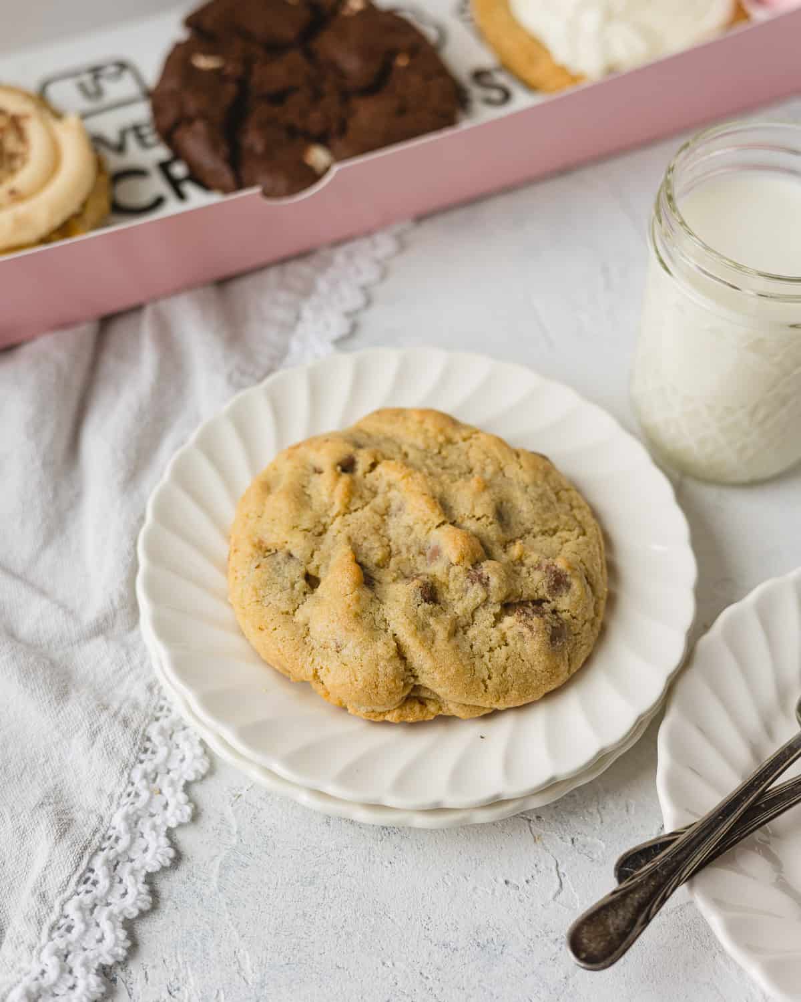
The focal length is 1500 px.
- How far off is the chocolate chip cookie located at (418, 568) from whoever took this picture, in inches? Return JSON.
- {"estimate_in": 17.0}
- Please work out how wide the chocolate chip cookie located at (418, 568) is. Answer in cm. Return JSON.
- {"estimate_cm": 10.8}
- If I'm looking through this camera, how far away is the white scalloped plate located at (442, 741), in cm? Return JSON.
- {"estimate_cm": 42.0}
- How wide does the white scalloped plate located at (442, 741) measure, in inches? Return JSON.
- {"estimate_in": 6.4}
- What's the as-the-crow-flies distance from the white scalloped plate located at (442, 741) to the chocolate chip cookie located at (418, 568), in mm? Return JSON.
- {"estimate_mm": 50}
